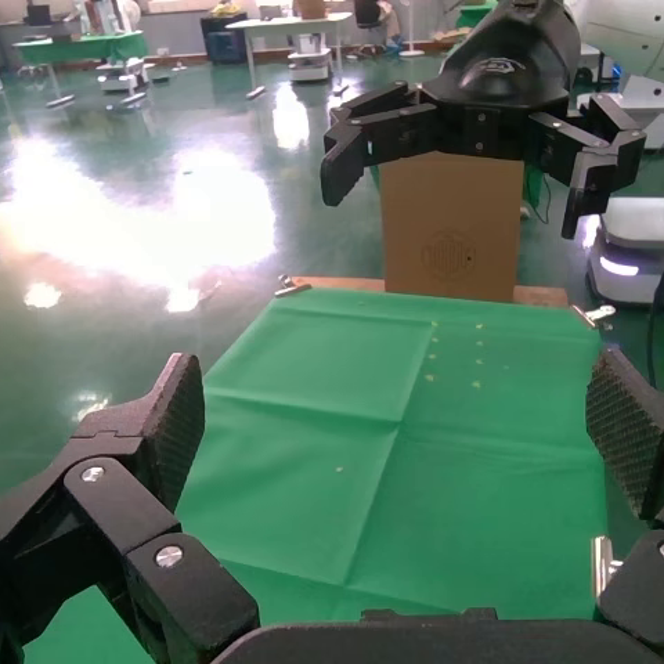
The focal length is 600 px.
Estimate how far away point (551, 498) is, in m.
0.725
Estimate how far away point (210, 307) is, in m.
2.460
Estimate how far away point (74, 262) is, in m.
2.823
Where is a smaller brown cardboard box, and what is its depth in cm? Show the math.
Position in the image: (450, 194)
Edges: (381, 221), (519, 230)
Size in the image = sqrt((519 - 381)^2 + (230 - 221)^2) = 138 px
Real size: about 39.7 cm
Depth = focal length * real size / size in the image = 600 * 39.7 / 138 = 172.6 cm
